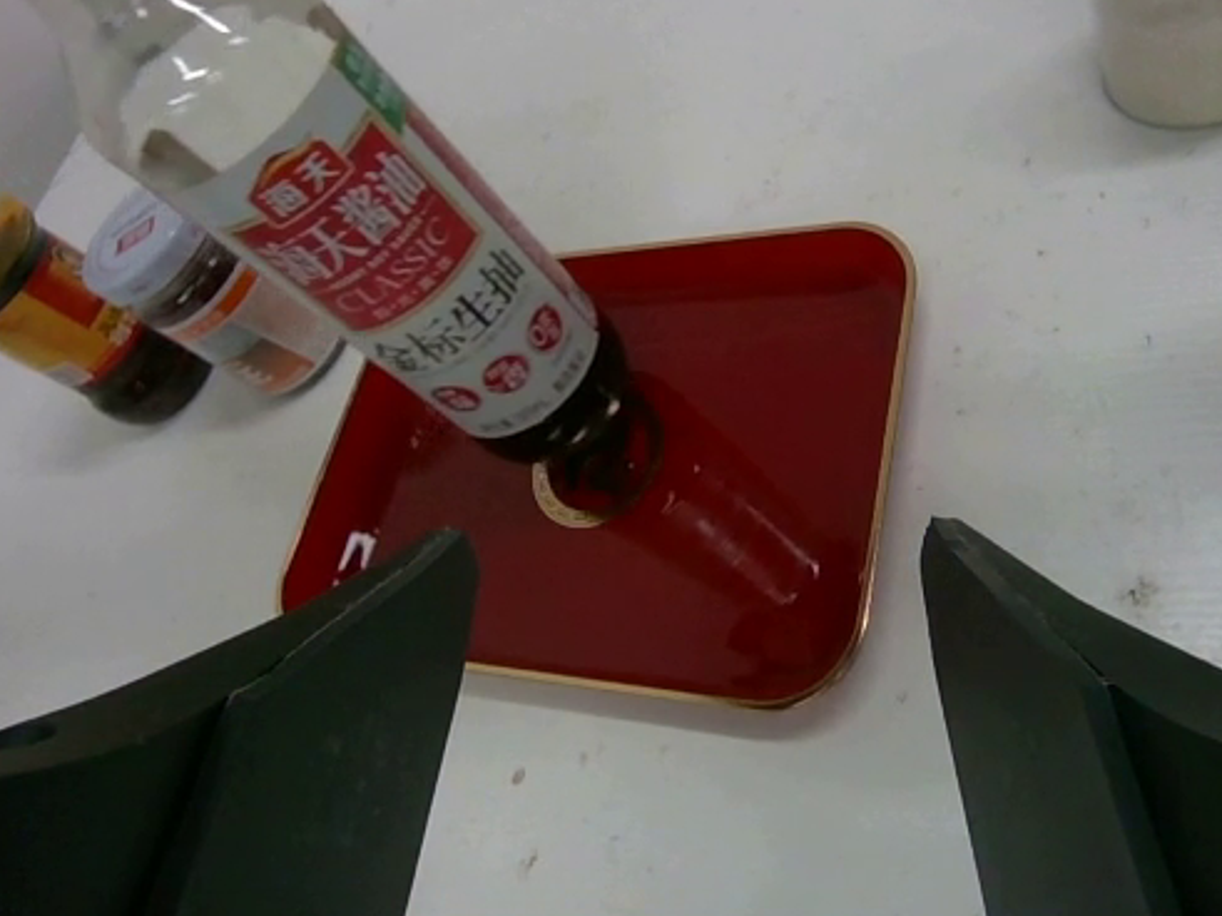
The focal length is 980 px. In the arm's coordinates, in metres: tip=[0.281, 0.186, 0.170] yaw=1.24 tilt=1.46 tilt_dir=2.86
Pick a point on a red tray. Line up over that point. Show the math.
Red tray: at (787, 349)
Spot straight below the gripper: (951, 761)
Offset right in the picture: about -0.037 m
Offset up in the picture: about 0.145 m
Picture right, in the arm's axes = (cos(yaw), sin(yaw)) = (cos(1.24), sin(1.24)) = (0.325, 0.946)
Picture up, in the arm's axes = (-sin(yaw), cos(yaw)) = (-0.946, 0.325)
Move = offset right * picture right + offset up * picture up = -0.037 * (0.325, 0.946) + 0.145 * (-0.946, 0.325) = (-0.149, 0.012) m
Goal = tip + move = (0.281, 0.186) + (-0.149, 0.012) = (0.132, 0.198) m
Distance to move = sqrt((-0.149)^2 + 0.012^2) = 0.149 m
Lined up to begin with (within 0.02 m)? 0.149 >= 0.02, so no
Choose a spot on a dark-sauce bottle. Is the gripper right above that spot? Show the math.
Dark-sauce bottle: at (377, 225)
Spot straight below the gripper: (951, 761)
Offset right in the picture: about -0.098 m
Offset up in the picture: about 0.116 m
Picture right, in the arm's axes = (cos(yaw), sin(yaw)) = (cos(1.24), sin(1.24)) = (0.325, 0.946)
Picture up, in the arm's axes = (-sin(yaw), cos(yaw)) = (-0.946, 0.325)
Move = offset right * picture right + offset up * picture up = -0.098 * (0.325, 0.946) + 0.116 * (-0.946, 0.325) = (-0.142, -0.055) m
Goal = tip + move = (0.281, 0.186) + (-0.142, -0.055) = (0.139, 0.131) m
Distance to move = sqrt((-0.142)^2 + (-0.055)^2) = 0.152 m
Lined up (within 0.02 m)? 0.152 >= 0.02, so no
